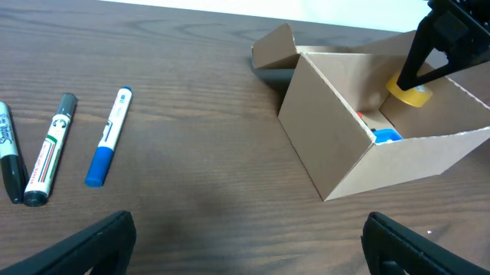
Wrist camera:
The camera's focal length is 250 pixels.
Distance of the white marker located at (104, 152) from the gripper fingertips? 0.202 m
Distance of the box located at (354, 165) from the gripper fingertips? 0.157 m
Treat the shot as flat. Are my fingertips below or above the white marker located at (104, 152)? below
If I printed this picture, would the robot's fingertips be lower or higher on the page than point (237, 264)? higher
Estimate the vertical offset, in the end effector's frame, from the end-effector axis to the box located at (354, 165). down by 0.046 m
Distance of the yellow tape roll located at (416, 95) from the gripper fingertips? 0.318 m
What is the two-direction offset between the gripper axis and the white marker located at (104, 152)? left by 0.138 m, down by 0.047 m
